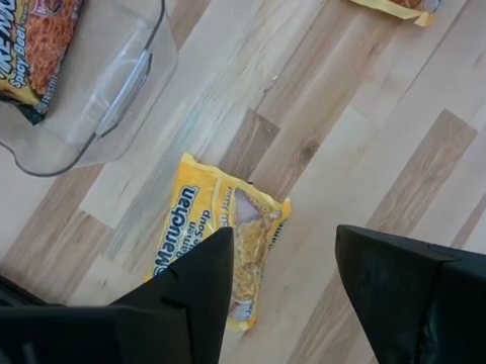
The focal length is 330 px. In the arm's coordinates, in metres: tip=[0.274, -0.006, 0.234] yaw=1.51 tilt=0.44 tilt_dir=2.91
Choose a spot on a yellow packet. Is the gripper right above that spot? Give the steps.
Yellow packet: at (248, 246)
Spot straight below the gripper: (249, 223)
Gap right in the image: about -0.001 m
Gap up in the image: about -0.020 m
Image right, in the arm's axes = (cos(yaw), sin(yaw)) = (cos(1.51), sin(1.51)) = (0.061, 0.998)
Image up, in the arm's axes = (-sin(yaw), cos(yaw)) = (-0.998, 0.061)
Move = gap right * image right + gap up * image up = -0.001 * (0.061, 0.998) + (-0.020) * (-0.998, 0.061) = (0.020, -0.002) m
Target = tip + move = (0.274, -0.006) + (0.020, -0.002) = (0.294, -0.008) m
Distance to move = sqrt(0.020^2 + (-0.002)^2) = 0.02010 m
Lined up (within 0.02 m)? 0.02010 >= 0.02, so no
